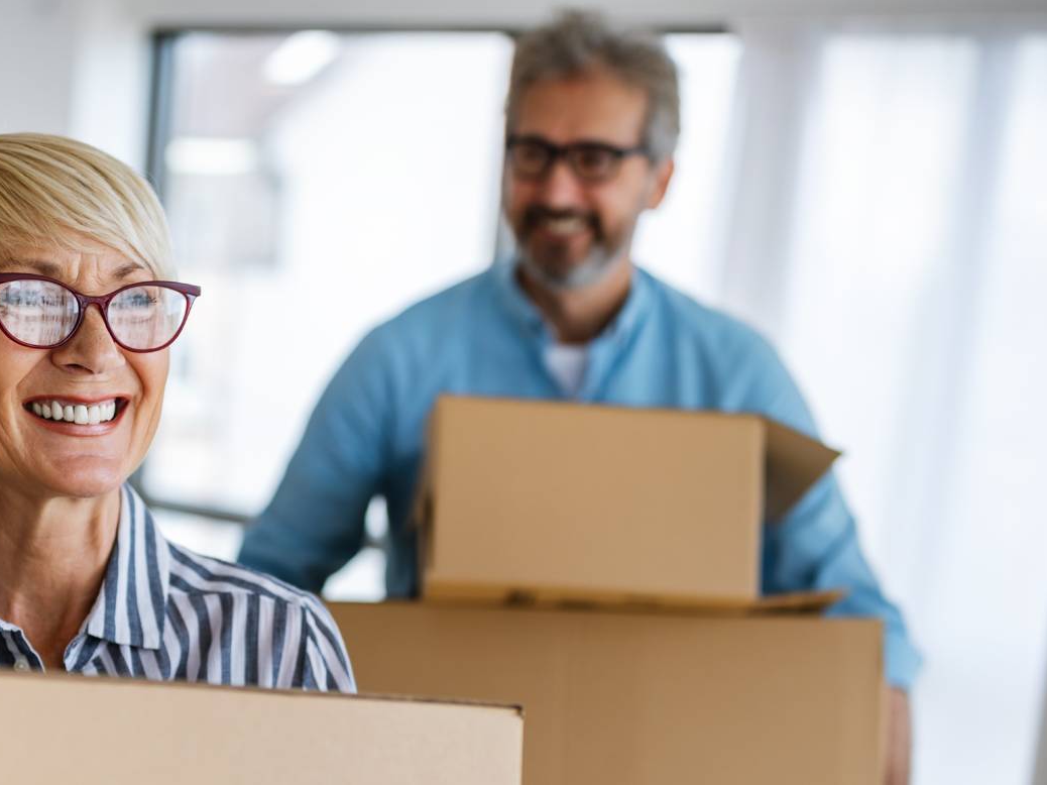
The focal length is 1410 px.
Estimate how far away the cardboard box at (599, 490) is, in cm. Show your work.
Edge pixels: (425, 445), (831, 469)
Physical size ≈ 35.5 cm
Size in the image = √((831 - 425)² + (469 - 445)²) = 407 px
Distance = focal length · physical size / size in the image = 1410 · 35.5 / 407 = 123.0 cm
